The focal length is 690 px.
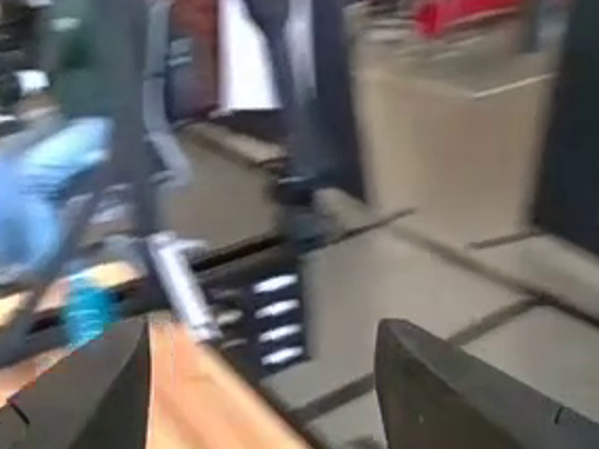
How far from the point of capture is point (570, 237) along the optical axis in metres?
2.63

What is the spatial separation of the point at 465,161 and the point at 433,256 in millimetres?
1034

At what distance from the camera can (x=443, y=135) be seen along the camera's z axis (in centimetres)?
399.2

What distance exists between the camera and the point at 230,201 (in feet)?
11.16

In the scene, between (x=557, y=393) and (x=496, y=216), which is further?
(x=496, y=216)

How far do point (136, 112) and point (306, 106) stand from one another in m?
0.26

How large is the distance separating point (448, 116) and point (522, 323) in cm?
222.9

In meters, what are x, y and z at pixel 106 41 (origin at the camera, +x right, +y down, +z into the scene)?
(-0.224, -0.212, 0.771)

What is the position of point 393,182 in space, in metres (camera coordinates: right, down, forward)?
(0.445, -0.205, 3.458)

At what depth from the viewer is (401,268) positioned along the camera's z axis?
2.69 m

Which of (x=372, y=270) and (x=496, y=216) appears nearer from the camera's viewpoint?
(x=372, y=270)

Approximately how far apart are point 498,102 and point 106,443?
15.200 ft

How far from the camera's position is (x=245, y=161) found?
394.5 centimetres

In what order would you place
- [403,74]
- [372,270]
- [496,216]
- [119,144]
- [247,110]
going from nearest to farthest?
[119,144] → [372,270] → [496,216] → [247,110] → [403,74]

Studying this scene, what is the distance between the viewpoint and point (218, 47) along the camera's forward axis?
3.60 metres

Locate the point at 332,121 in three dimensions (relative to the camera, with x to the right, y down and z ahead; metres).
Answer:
(0.127, -0.438, 2.965)

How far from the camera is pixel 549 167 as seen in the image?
2.63m

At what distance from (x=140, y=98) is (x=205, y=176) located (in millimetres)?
2987

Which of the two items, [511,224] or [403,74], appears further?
[403,74]

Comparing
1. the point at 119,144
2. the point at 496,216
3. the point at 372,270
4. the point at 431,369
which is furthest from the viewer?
the point at 496,216

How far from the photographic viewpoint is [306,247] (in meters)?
1.04

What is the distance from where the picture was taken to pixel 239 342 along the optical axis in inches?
39.59

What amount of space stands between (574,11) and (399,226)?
1.06 metres
